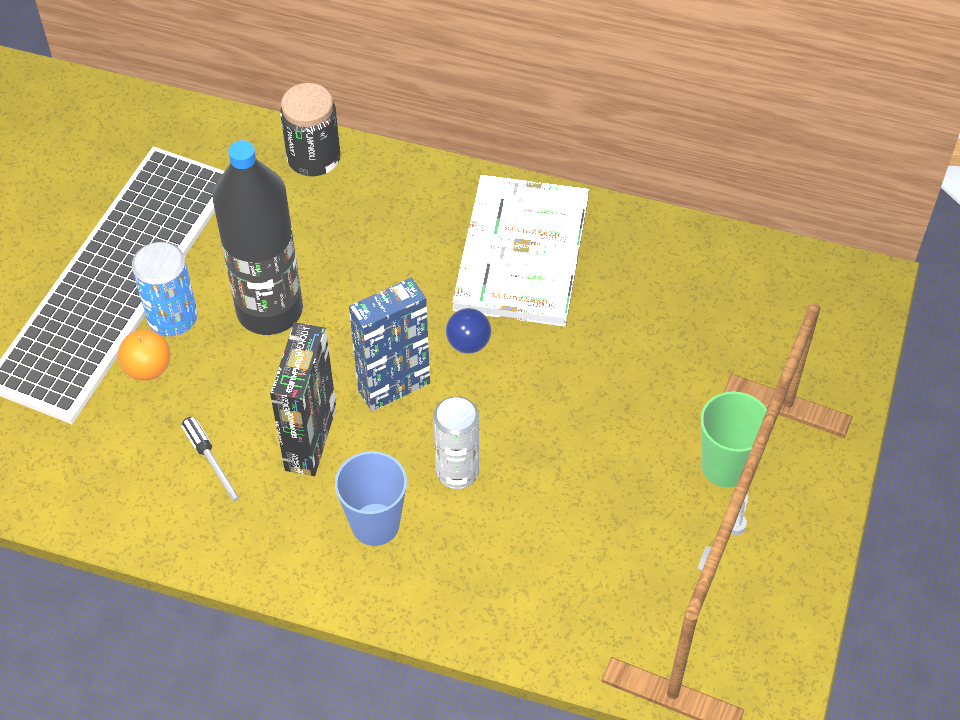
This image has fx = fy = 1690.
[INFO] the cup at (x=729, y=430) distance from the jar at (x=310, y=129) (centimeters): 69
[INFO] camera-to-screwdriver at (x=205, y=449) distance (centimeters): 208
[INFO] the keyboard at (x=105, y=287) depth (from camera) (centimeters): 221
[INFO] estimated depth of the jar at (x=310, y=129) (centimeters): 226
